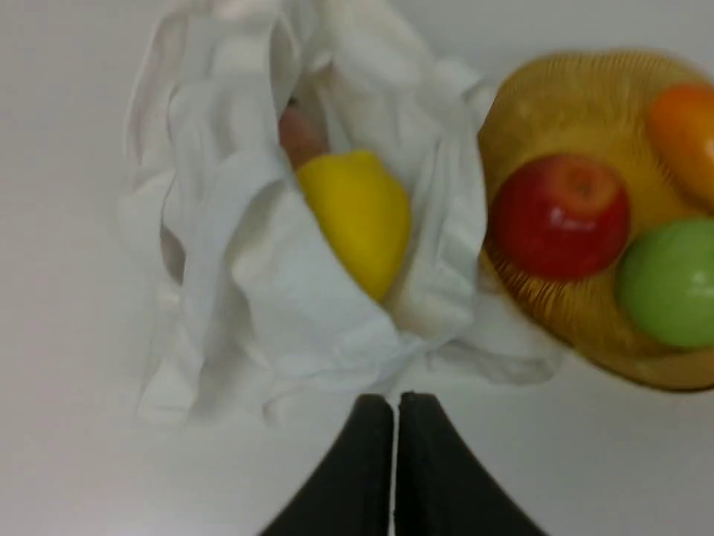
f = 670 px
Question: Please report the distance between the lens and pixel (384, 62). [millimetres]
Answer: 367 mm

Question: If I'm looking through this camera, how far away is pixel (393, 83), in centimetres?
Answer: 36.6 cm

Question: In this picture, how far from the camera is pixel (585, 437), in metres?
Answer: 0.385 m

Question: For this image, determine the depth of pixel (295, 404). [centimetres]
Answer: 37.4 cm

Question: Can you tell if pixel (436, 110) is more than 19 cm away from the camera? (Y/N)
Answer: Y

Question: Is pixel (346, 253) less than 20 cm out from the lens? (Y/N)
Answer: N

